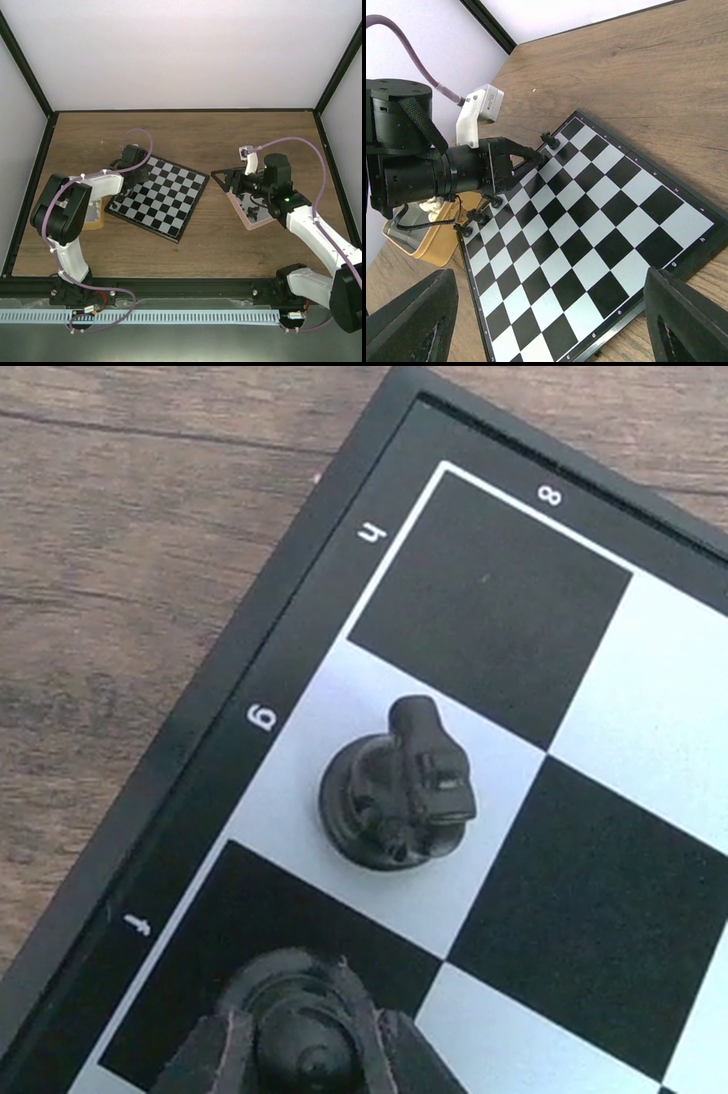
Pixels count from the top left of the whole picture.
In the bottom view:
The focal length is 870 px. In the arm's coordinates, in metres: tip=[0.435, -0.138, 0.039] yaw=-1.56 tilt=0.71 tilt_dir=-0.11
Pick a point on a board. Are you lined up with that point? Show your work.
Board: at (700, 711)
Spot straight below the gripper: (305, 1065)
Gap right in the picture ≈ 0.058 m
Gap up in the picture ≈ 0.046 m
Picture right, in the arm's axes = (cos(yaw), sin(yaw)) = (cos(-1.56), sin(-1.56)) = (0.011, -1.000)
Picture up, in the arm's axes = (-sin(yaw), cos(yaw)) = (1.000, 0.011)
Move = gap right * picture right + gap up * picture up = 0.058 * (0.011, -1.000) + 0.046 * (1.000, 0.011) = (0.047, -0.057) m
New position = tip + move = (0.435, -0.138) + (0.047, -0.057) = (0.482, -0.195) m
Length of the move = sqrt(0.047^2 + (-0.057)^2) = 0.074 m
Lined up (within 0.02 m)? 0.074 >= 0.02, so no
